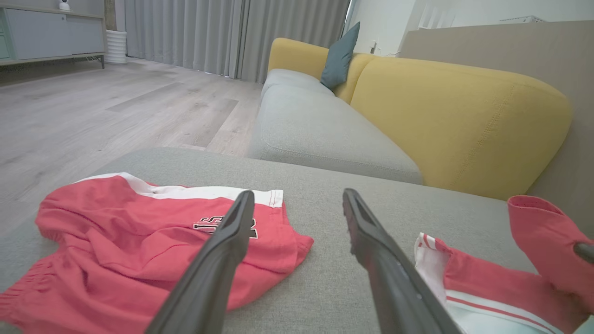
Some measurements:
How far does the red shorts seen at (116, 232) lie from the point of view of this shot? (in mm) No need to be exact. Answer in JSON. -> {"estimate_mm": 208}
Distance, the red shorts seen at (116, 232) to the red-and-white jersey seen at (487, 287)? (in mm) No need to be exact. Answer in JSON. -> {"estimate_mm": 384}
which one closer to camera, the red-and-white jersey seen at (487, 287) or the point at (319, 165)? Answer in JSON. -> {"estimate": "red-and-white jersey seen at (487, 287)"}
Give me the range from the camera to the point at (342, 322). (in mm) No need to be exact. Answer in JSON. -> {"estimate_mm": 207}
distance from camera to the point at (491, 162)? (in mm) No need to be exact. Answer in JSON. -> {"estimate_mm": 641}
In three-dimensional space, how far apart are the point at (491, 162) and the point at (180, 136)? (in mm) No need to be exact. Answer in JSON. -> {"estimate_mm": 1448}
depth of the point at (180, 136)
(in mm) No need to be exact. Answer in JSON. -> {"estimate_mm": 1336}
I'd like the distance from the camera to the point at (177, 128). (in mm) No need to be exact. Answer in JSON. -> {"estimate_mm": 1417}
